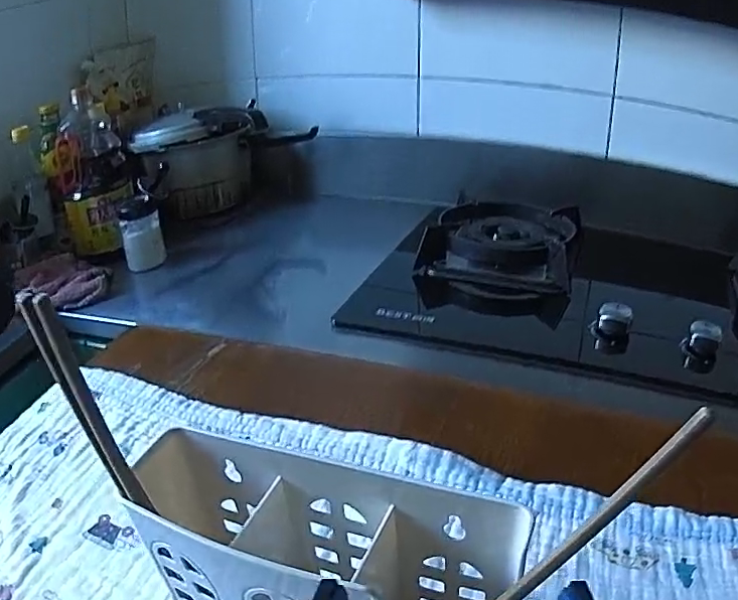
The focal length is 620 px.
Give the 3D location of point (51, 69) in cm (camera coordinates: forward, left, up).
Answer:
(104.4, 61.7, 47.8)

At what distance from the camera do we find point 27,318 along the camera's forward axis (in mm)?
234

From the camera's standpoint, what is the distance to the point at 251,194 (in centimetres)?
119.7

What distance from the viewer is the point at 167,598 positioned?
0.376m

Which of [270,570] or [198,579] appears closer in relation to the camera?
[270,570]

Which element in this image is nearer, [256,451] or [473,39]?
[256,451]

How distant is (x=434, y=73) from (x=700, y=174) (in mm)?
473

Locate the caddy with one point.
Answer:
(289, 564)

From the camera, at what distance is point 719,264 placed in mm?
870

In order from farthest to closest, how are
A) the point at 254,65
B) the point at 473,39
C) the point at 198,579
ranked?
the point at 254,65 > the point at 473,39 > the point at 198,579

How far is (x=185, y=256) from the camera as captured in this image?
95.4cm

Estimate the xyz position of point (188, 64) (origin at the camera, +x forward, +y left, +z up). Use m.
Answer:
(1.194, 0.377, 0.501)

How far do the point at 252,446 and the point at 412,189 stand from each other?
856 millimetres

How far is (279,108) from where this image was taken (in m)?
1.166

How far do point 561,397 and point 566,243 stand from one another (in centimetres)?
26.7

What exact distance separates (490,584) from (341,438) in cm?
25.3

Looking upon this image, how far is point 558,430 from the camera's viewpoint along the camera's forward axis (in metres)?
0.519

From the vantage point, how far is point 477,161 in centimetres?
103.9
